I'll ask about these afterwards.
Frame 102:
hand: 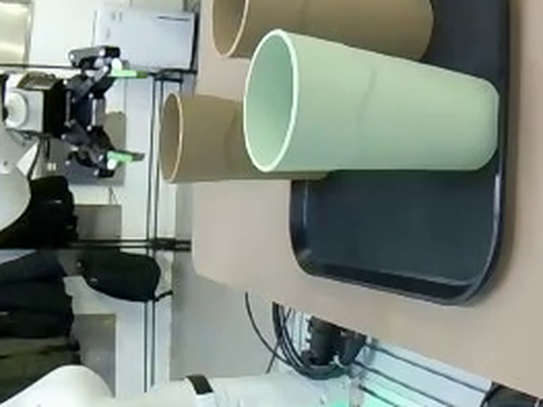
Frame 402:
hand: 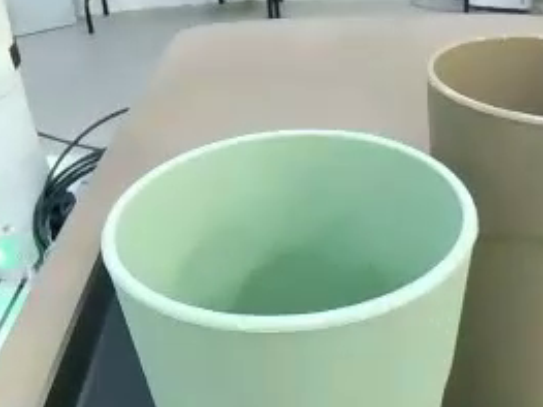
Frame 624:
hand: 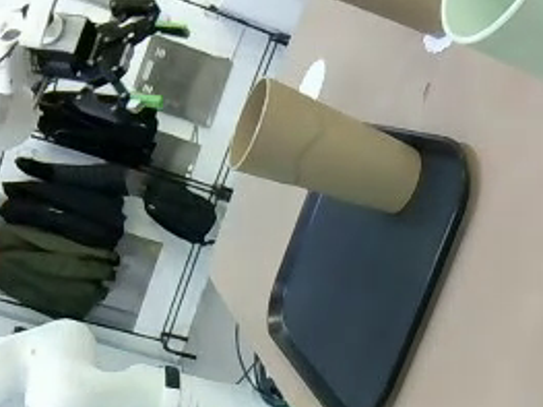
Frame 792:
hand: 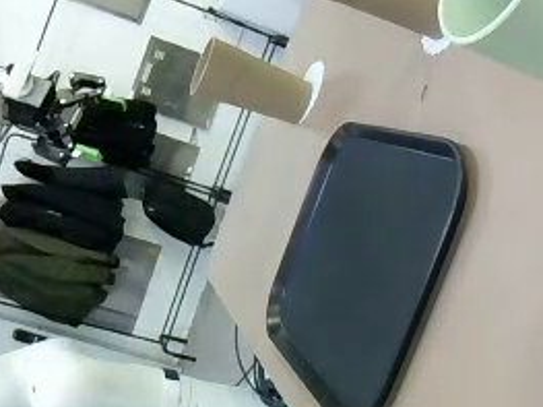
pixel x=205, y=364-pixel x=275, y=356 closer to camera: Pixel x=275, y=356.
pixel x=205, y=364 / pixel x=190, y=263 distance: 71.1 cm.
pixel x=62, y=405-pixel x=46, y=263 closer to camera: Pixel x=62, y=405.
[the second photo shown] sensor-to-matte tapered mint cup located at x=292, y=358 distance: 14.1 cm.
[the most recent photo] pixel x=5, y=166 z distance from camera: 423.1 cm.
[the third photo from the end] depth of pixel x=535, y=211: 22.5 cm.
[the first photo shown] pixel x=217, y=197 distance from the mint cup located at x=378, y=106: 63.6 cm.
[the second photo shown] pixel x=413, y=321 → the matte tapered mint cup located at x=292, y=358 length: 2.5 cm.
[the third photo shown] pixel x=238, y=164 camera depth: 63.0 cm.
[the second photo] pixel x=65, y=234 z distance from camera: 48.6 cm.
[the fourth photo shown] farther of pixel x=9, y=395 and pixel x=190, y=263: Pixel x=190, y=263.
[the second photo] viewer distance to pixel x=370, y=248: 21.0 cm.
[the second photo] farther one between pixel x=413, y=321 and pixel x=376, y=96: Pixel x=376, y=96.
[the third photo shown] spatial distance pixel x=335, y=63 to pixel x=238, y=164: 41.9 cm.
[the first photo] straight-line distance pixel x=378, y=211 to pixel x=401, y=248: 4.9 cm.
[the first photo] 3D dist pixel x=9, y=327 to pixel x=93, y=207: 86.4 cm.
